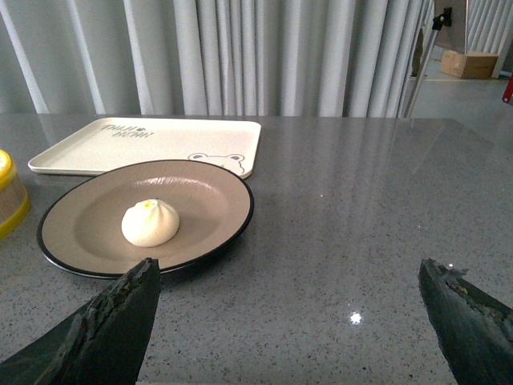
Question: How much left-right adjustment before the fingers are lined up with the taupe plate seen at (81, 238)?
A: left 18.7 centimetres
B: right 18.7 centimetres
Answer: A

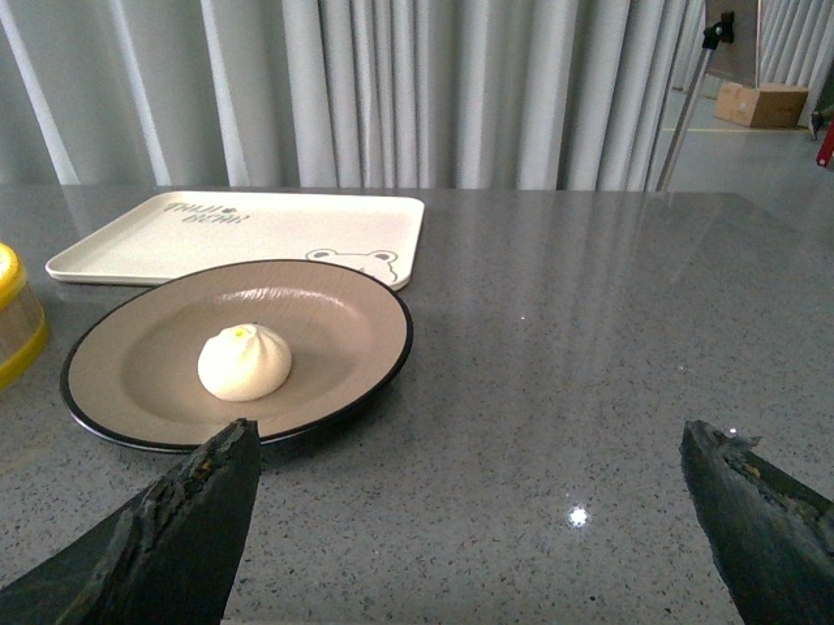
Question: How much left-right adjustment before the fingers are lined up with the taupe plate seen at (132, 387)?
A: right 18.7 centimetres
B: left 18.7 centimetres
Answer: B

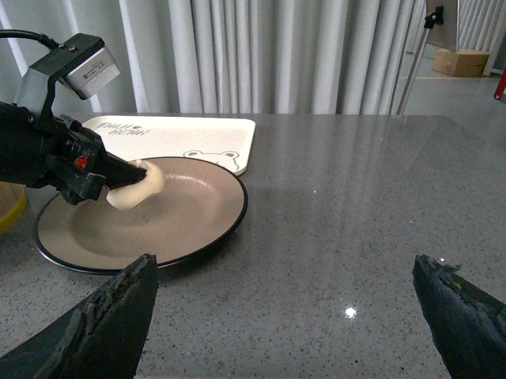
Question: How much left-right adjustment before the fingers are lined up with the taupe plate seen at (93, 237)?
A: right 17.7 centimetres
B: left 17.7 centimetres
Answer: B

